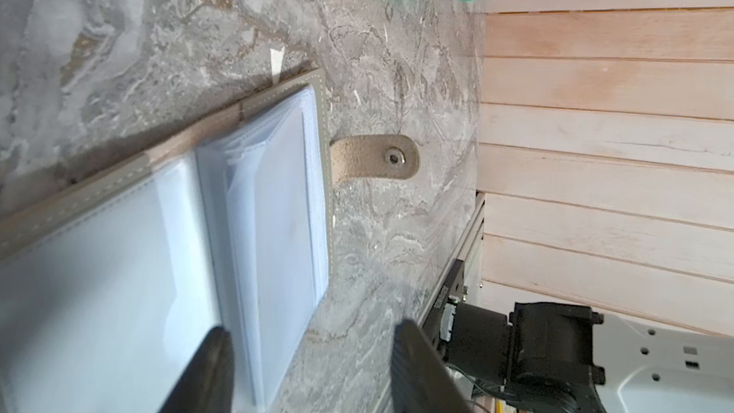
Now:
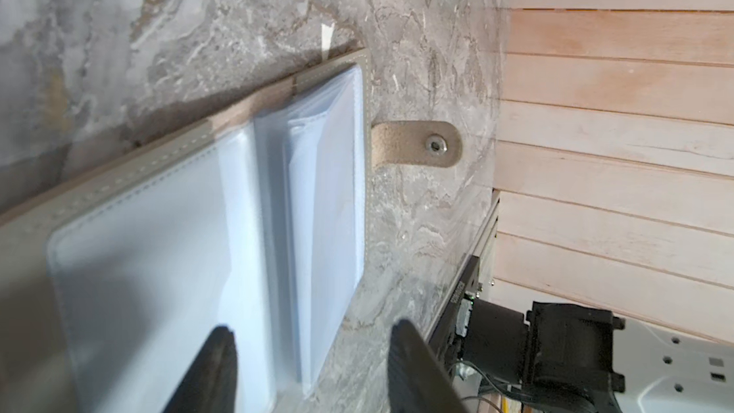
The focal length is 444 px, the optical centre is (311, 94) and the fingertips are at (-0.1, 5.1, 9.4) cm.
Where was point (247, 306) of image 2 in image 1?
[196, 329]
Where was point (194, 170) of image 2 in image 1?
[130, 202]
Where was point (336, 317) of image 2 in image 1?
[294, 335]
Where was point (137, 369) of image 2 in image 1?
[76, 396]
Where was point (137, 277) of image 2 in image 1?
[73, 308]
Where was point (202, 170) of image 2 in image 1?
[140, 202]
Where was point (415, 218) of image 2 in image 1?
[388, 228]
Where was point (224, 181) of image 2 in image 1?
[164, 210]
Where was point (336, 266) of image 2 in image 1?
[291, 285]
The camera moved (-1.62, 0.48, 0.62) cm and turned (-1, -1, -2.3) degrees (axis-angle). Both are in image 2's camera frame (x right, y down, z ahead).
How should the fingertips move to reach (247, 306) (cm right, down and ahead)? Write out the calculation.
In image 1: (196, 329)
Lens distortion: small
With the camera's turn undone = (196, 329) rotated by (1, 1, 2.3) degrees = (196, 314)
Disparity in x = 196 - 247 = -51 px
Pixels from centre = 196 - 311 = -115 px
Depth = (focal length · move right - pixels from centre · move ahead) / disparity = (444 · (-1.62) - (-115) · 0.62) / (-51) = (-719.28 - (-71.3)) / (-51) = -647.98 / (-51) = 12.7 cm
Right of the camera ≈ -1.8 cm
Down from the camera ≈ 5.7 cm
Offset = (right, down, depth) - fingertips = (-1.8, 5.7, 12.7) - (-0.1, 5.1, 9.4) = (-1.7, 0.6, 3.3) cm
Is that point where the fingertips would close? no
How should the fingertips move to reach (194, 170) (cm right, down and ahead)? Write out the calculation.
In image 1: (130, 202)
Lens distortion: small
With the camera's turn undone = (130, 202) rotated by (1, 1, 2.3) degrees = (136, 186)
Disparity in x = 136 - 194 = -58 px
Pixels from centre = 136 - 311 = -175 px
Depth = (focal length · move right - pixels from centre · move ahead) / disparity = (444 · (-1.62) - (-175) · 0.62) / (-58) = (-719.28 - (-108.5)) / (-58) = -610.78 / (-58) = 10.5 cm
Right of the camera = (x - centre x) · depth / focal length = (194 - 311) · 10.5 / 444 = -2.8 cm
Down from the camera = (y - centre y) · depth / focal length = (170 - 94) · 10.5 / 444 = 1.8 cm
Offset = (right, down, depth) - fingertips = (-2.8, 1.8, 10.5) - (-0.1, 5.1, 9.4) = (-2.7, -3.3, 1.1) cm
Is that point where the fingertips would close? no
